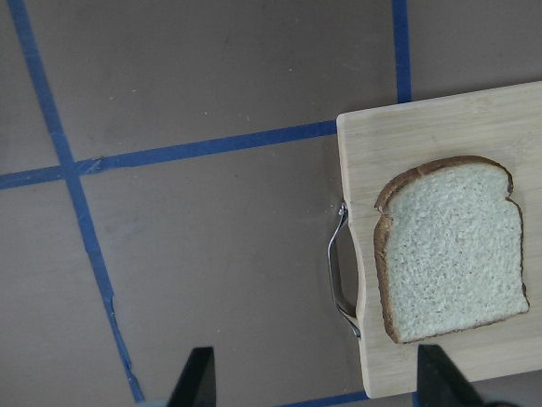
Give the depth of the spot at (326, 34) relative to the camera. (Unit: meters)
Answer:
0.280
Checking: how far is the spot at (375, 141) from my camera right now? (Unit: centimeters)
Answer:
29.0
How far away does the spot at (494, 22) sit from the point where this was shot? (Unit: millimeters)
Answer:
281
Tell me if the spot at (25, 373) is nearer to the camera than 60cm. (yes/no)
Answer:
yes
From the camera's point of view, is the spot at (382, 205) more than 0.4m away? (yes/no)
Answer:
no
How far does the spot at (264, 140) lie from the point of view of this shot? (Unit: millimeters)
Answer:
301
